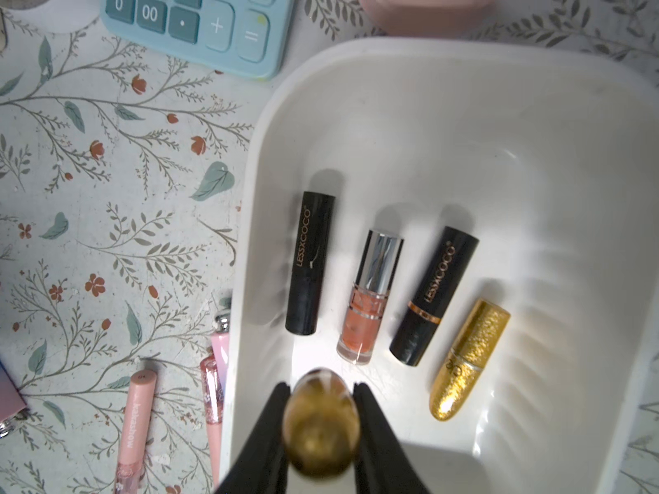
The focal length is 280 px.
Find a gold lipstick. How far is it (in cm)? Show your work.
Pixel: (472, 347)
Opposite edges: (437, 418), (494, 304)
Size in the image = √((494 - 437)² + (418 - 304)²) = 127 px
Physical size ≈ 7.4 cm
Distance from the camera = focal length × physical size / size in the image = 280 × 7.4 / 127 = 16.3 cm
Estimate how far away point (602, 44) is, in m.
0.15
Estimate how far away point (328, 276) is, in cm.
18.3
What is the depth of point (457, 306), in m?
0.17
